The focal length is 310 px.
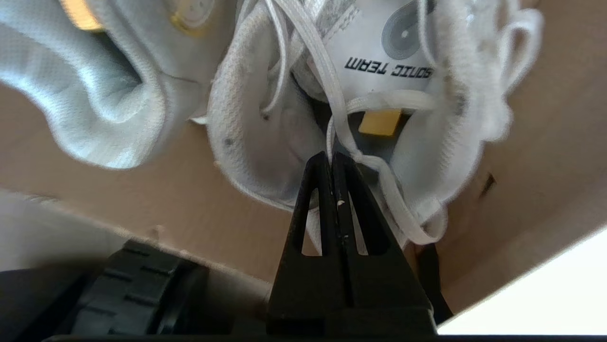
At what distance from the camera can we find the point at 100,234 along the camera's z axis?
36.4 centimetres

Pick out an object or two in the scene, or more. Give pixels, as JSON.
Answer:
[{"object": "white lace", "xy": [332, 138]}]

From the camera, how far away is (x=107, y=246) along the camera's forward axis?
1.212 feet

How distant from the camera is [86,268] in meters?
0.394
